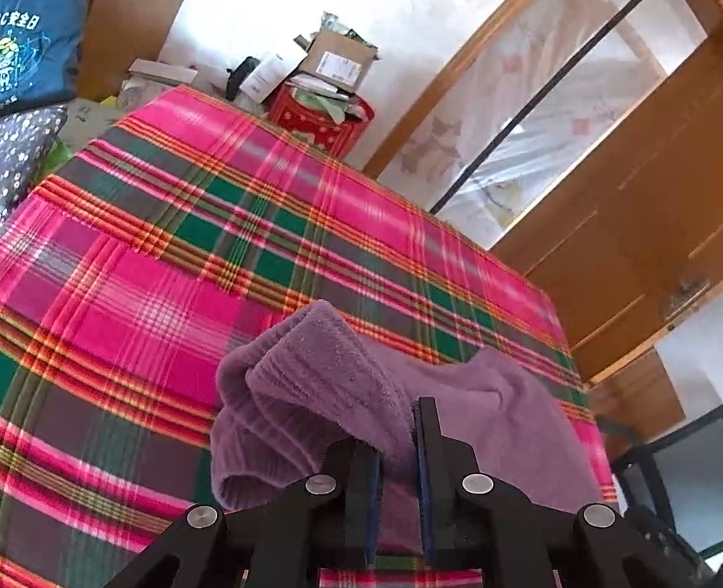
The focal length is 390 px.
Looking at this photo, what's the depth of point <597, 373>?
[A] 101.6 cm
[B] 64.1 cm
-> [A] 101.6 cm
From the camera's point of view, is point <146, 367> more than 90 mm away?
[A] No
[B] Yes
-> [B] Yes
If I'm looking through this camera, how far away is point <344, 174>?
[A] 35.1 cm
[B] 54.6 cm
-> [B] 54.6 cm
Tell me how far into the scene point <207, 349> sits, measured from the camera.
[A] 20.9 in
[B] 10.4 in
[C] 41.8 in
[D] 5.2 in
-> [B] 10.4 in
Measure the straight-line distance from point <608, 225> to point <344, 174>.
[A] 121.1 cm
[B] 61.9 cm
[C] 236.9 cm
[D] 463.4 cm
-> [A] 121.1 cm
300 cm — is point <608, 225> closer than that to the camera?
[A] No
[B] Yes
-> [B] Yes
